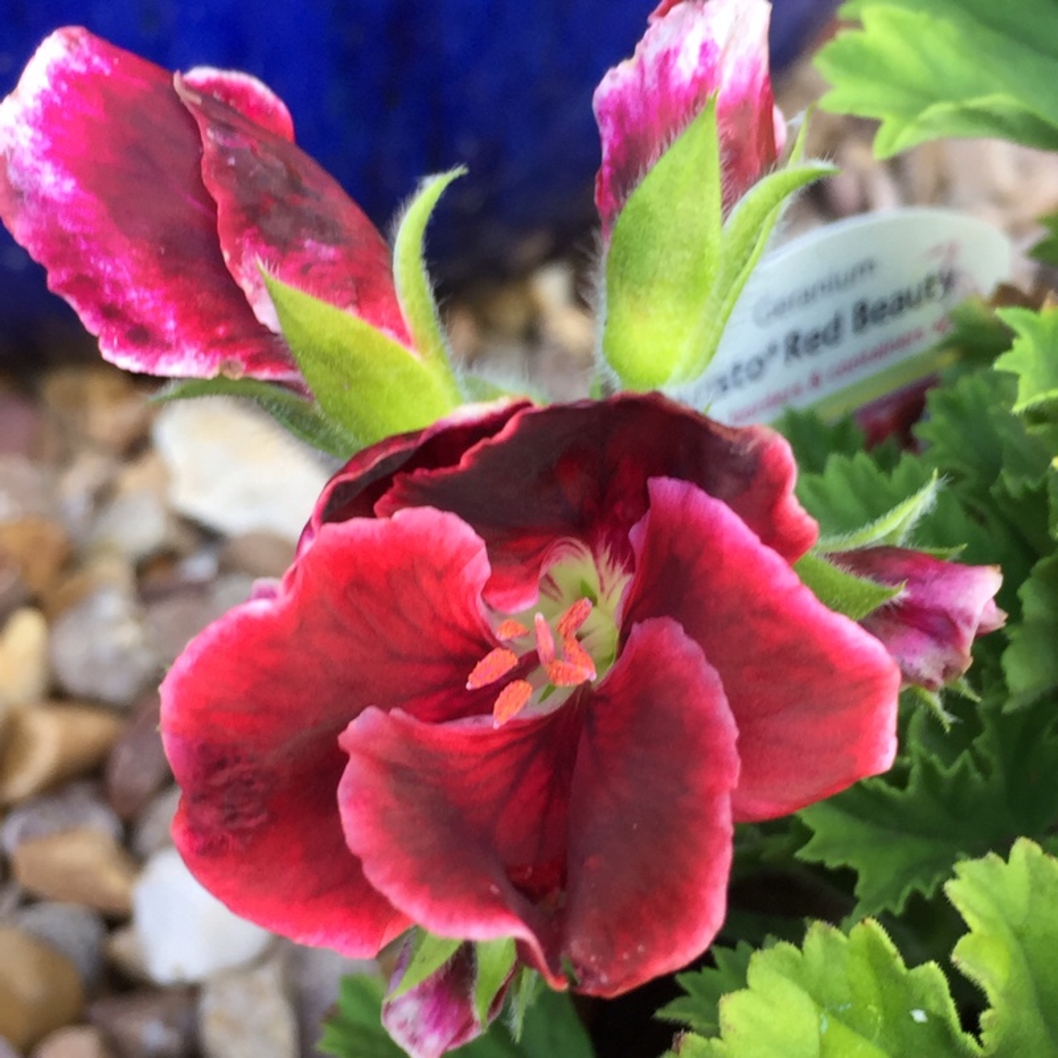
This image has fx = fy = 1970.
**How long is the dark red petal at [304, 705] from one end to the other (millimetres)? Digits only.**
32

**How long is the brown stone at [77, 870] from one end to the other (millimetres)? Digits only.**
17

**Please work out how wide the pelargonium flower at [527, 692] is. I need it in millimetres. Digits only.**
49

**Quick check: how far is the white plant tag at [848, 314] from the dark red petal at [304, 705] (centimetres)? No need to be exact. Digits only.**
11

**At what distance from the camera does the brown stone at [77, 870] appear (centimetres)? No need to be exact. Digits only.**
26

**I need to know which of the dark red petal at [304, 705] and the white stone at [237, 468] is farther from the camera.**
white stone

